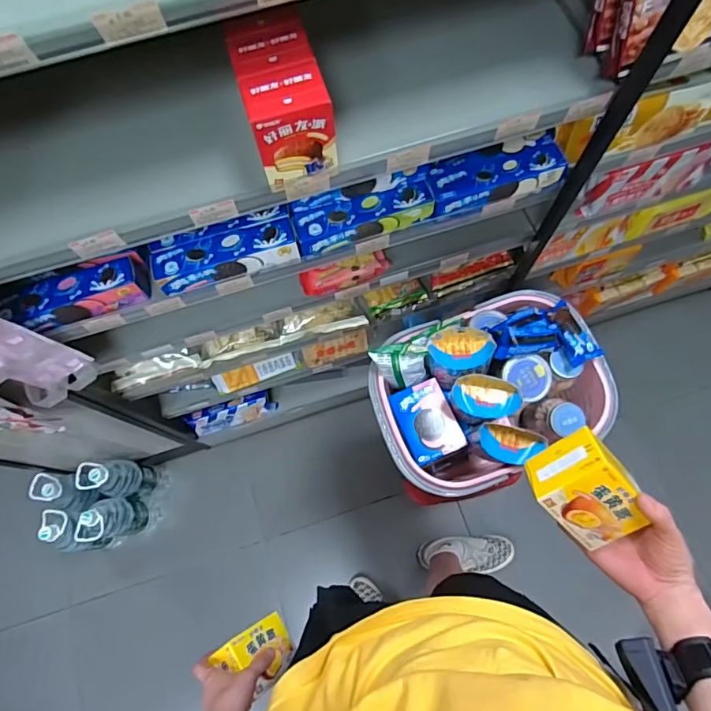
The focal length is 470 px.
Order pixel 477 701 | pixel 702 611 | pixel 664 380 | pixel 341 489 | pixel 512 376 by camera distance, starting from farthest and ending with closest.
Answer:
pixel 664 380
pixel 341 489
pixel 512 376
pixel 702 611
pixel 477 701

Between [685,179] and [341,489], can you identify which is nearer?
[685,179]

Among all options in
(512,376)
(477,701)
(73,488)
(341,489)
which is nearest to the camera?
(477,701)

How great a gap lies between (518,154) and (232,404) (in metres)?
0.986

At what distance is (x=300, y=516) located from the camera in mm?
1505

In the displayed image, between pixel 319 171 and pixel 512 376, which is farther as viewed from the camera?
pixel 512 376

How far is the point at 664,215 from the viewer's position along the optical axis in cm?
106.4

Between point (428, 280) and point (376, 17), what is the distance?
0.516 m

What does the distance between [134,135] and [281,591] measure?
1.302 m

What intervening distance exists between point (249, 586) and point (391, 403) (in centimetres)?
94.9

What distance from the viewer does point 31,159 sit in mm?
632

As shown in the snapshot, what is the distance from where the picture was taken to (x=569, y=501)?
525mm

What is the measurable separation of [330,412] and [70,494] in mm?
748

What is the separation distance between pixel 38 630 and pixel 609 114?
6.099 ft

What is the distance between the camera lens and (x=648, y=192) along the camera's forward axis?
35.62 inches

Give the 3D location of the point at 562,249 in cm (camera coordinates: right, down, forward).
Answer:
(45.2, -23.1, 104.0)

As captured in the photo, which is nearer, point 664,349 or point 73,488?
point 73,488

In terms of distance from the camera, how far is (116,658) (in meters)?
1.395

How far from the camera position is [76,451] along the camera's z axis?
1242mm

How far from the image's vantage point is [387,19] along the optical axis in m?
0.648

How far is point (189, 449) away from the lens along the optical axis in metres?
1.462

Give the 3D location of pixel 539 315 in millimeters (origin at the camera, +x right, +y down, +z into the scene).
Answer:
(340, -74, 879)

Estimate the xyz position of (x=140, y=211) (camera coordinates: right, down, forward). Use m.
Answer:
(-0.334, -0.223, 0.737)
